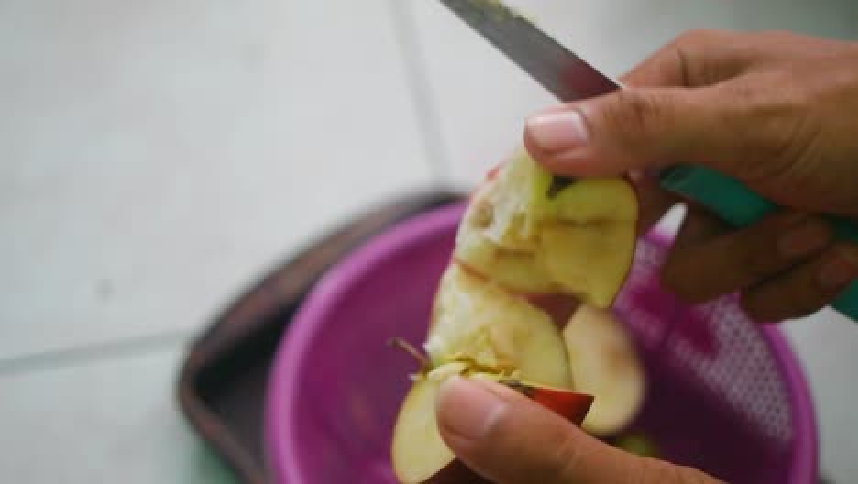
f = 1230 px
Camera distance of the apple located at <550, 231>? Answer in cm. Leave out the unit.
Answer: 38.7
